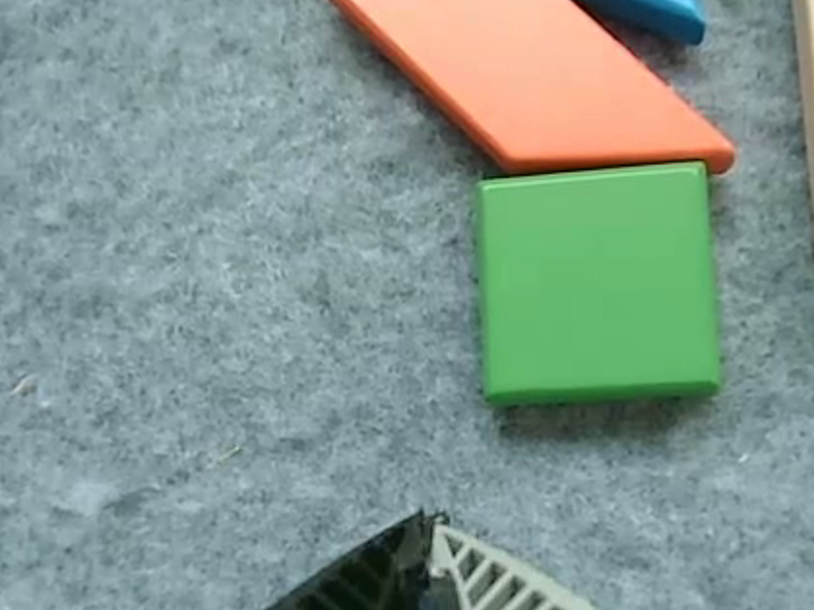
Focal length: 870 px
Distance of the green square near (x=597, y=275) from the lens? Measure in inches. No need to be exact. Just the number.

5

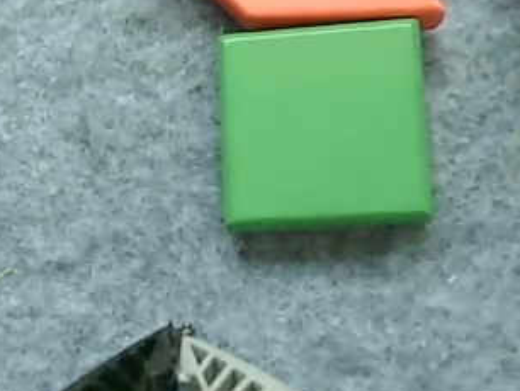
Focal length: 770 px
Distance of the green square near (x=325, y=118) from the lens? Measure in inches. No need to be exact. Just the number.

5

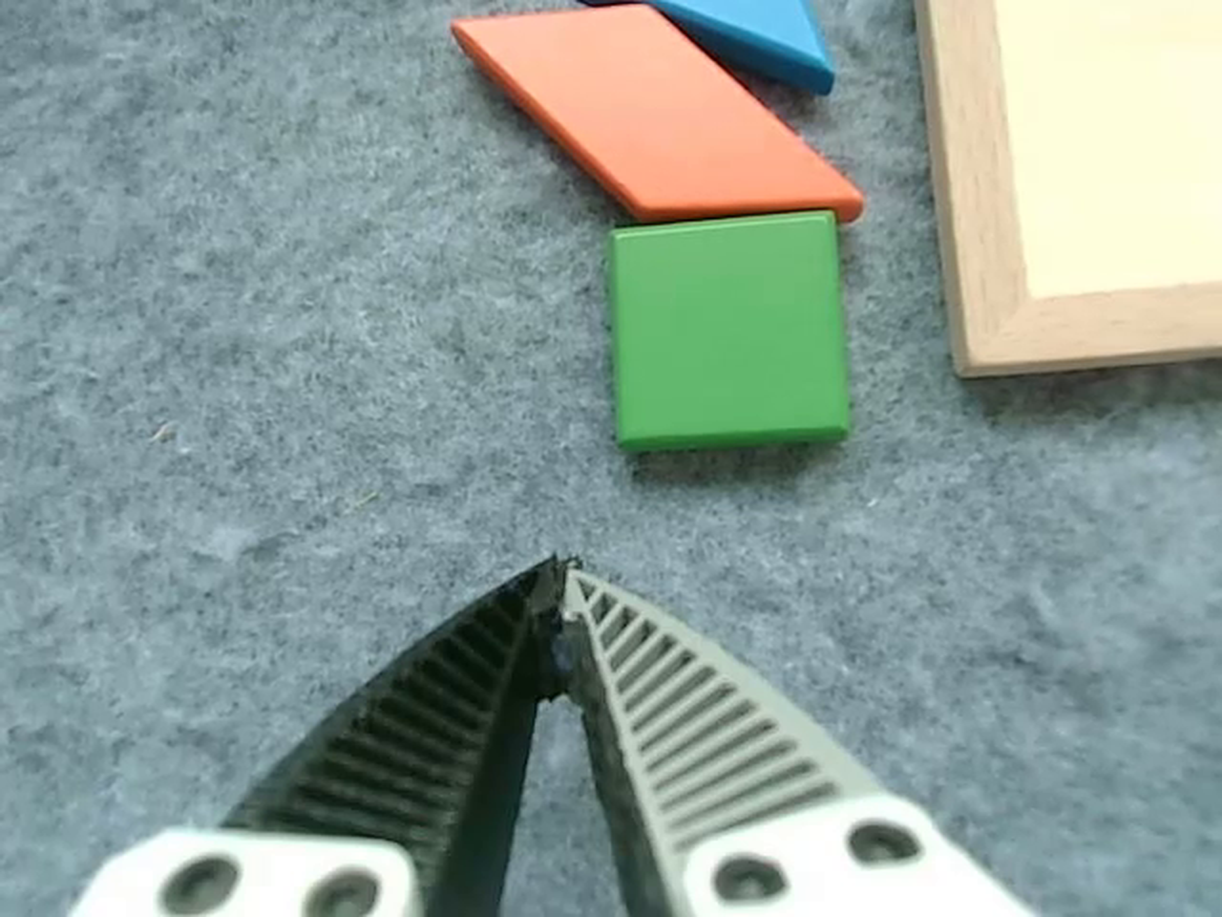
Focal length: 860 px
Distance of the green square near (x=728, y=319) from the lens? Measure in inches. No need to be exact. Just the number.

5

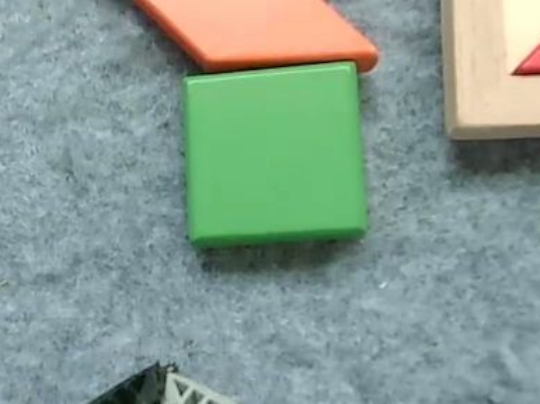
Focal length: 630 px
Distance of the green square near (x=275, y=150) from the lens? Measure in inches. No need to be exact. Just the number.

5

